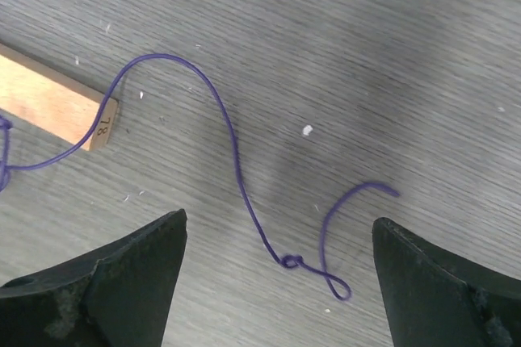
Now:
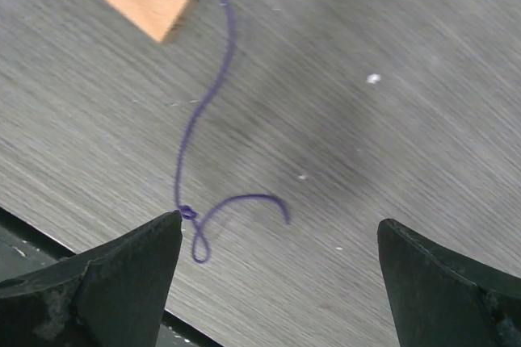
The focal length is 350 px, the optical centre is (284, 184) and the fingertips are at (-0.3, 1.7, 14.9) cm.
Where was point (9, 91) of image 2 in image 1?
out of view
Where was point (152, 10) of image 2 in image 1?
[74, 123]
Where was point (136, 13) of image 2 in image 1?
[63, 129]
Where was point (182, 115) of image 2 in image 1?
[136, 207]
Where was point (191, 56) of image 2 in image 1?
[127, 152]
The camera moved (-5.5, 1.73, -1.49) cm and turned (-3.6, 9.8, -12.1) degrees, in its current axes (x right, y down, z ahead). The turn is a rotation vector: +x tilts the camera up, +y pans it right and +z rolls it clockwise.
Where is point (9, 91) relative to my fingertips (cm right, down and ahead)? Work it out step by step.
In image 1: out of view, so can't triangulate
Depth ≈ 18.3 cm
Right of the camera ≈ -14.6 cm
Down from the camera ≈ -4.9 cm
Offset = (right, down, depth) − fingertips = (-14.6, -4.9, 18.3) − (-0.3, 1.7, 14.9) = (-14.3, -6.6, 3.4) cm
Between the fingers? no
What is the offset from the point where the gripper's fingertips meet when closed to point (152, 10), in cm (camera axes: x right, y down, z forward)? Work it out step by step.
In image 1: (74, 123)
Lens distortion: small
With the camera's turn undone = (74, 123) rotated by (3.6, -9.8, 12.1) degrees = (1, 34)
Shift in x = 1 − 152 = -151 px
Pixels from centre = 1 − 284 = -283 px
Depth = (focal length × move right − pixels from centre × move ahead) ÷ shift = (350 × (-5.5) − (-283) × (-1.49)) ÷ (-151) = (-1925 − 421.67) ÷ (-151) = -2346.67 ÷ (-151) = 15.5 cm
Right of the camera = (x − centre x) × depth ÷ focal length = (152 − 284) × 15.5 ÷ 350 = -5.8 cm
Down from the camera = (y − centre y) × depth ÷ focal length = (10 − 184) × 15.5 ÷ 350 = -7.7 cm
Offset = (right, down, depth) − fingertips = (-5.8, -7.7, 15.5) − (-0.3, 1.7, 14.9) = (-5.5, -9.4, 0.6) cm
Between the fingers? no
